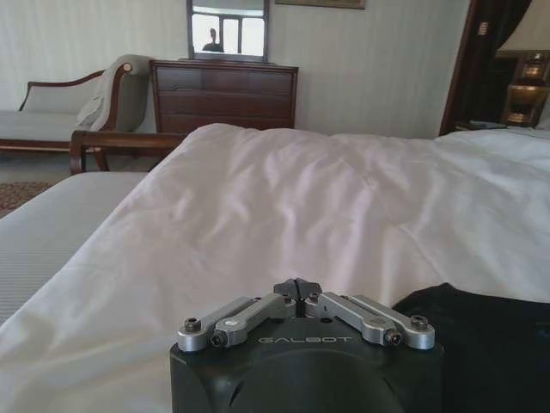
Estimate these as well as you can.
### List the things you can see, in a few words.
Bed, chaise longue, chest of drawers, mirror, lamp, bench, black cloth, gripper.

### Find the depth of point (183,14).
About 2.88 m

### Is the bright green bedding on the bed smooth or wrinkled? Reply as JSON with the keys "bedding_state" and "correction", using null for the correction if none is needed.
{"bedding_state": "wrinkled", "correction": "The bedding is white, not bright green."}

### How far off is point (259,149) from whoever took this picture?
About 1.02 m

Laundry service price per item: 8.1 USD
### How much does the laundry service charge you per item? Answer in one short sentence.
The laundry service charges 8.1 USD per item.

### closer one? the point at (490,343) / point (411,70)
The point at (490,343)

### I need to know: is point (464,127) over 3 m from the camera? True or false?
False

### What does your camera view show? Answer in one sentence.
My gripper is over a bed with rumpled white covers and a black cloth on it, in a room with a wooden chest of drawers, a mirror and a chaise longue.

